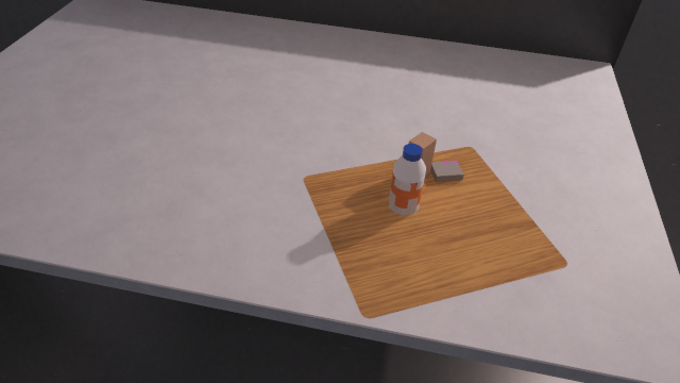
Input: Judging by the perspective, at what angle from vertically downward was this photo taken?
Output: roughly 48°
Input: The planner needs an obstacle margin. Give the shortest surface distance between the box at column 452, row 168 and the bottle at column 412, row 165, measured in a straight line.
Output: roughly 0.060 m
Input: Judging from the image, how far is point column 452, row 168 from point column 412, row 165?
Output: roughly 0.160 m
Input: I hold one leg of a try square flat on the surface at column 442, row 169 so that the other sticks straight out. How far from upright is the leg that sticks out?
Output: roughly 0°
